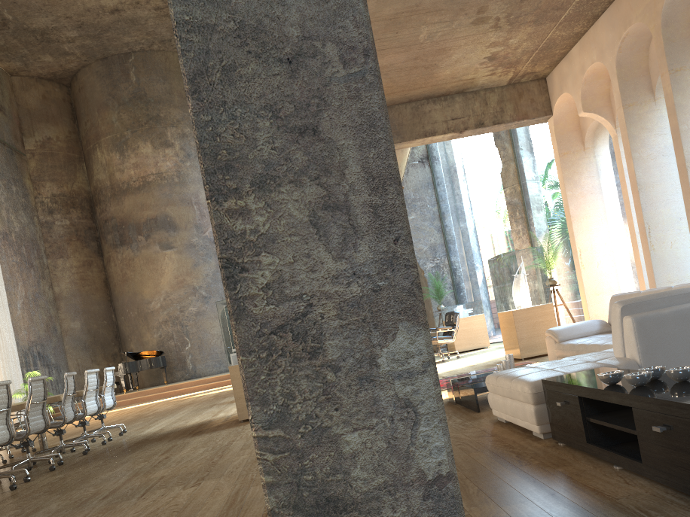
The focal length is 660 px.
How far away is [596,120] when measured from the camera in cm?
932

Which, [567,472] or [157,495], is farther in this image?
[157,495]

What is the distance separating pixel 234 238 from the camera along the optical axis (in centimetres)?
152

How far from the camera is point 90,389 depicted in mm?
8767

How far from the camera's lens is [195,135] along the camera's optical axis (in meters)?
1.55

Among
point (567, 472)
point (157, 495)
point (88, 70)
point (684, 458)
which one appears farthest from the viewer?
point (88, 70)

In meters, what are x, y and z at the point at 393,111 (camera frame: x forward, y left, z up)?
(9.58, -0.68, 2.03)

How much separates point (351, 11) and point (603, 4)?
7.04 meters

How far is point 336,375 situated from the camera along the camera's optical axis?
4.90ft

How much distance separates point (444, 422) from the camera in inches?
58.9

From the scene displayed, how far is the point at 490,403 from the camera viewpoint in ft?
15.6

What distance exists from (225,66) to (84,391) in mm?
7972

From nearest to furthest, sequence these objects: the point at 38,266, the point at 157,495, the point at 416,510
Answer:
the point at 416,510 → the point at 157,495 → the point at 38,266

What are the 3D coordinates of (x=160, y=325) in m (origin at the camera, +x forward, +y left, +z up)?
(22.30, 6.24, -2.27)

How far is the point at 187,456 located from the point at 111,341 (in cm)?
1887

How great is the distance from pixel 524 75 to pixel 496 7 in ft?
7.97

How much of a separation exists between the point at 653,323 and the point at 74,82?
951 inches

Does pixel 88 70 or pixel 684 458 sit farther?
pixel 88 70

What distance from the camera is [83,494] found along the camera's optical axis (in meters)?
4.96

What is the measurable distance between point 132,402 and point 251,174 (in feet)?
63.9

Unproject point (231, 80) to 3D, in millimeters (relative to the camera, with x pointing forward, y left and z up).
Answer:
(1566, 257, 401)

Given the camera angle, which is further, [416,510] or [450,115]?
[450,115]

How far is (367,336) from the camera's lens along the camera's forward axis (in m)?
1.51
